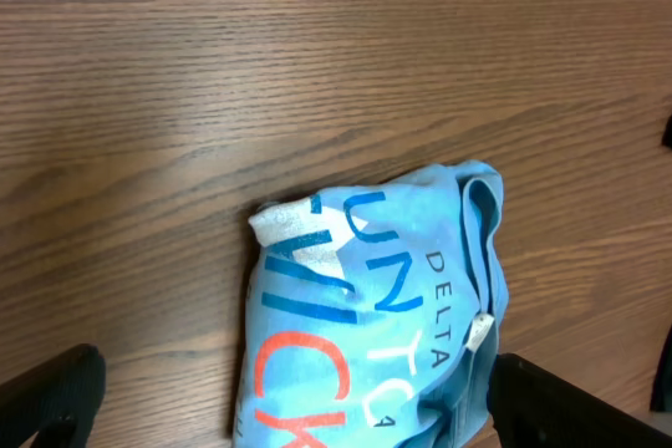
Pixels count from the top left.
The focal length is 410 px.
forward gripper travel left to the blue fabric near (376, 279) - 0.115 metres
the blue fabric lateral position vs fingertips - Right 0.044 metres
